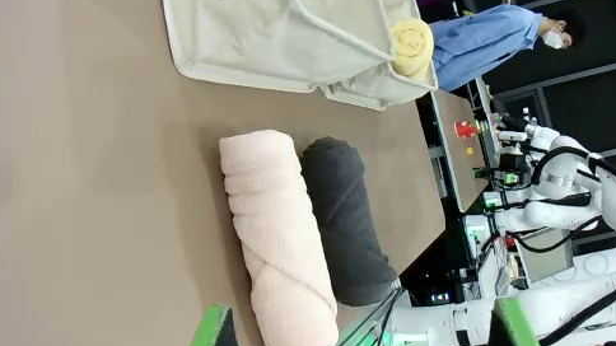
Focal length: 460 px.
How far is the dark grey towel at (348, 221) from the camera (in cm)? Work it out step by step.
Physical size ≈ 20.8 cm
Endpoints: (326, 137), (370, 303)
Size in pixels = sqrt((370 - 326)^2 + (303 - 137)^2) = 172 px
Distance = focal length * physical size / size in pixels = 460 * 20.8 / 172 = 55.6 cm
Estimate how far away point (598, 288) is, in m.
0.887
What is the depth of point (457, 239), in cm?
202.8
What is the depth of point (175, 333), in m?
0.333
